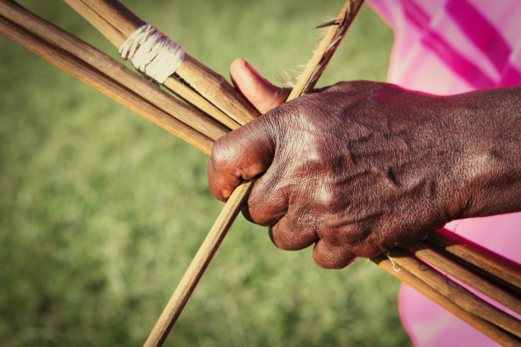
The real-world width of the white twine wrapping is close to 25 mm.
